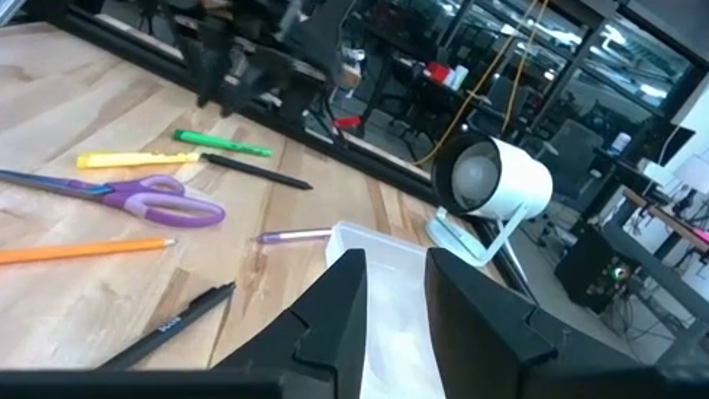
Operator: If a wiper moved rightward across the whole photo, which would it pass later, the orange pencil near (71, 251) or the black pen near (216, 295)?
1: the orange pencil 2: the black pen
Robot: 2
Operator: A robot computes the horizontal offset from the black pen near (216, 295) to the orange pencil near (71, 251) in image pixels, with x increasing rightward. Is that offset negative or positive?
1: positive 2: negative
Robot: 2
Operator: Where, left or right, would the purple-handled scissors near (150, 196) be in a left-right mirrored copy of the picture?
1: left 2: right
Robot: 2
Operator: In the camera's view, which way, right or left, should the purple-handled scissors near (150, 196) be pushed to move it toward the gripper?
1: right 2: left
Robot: 1
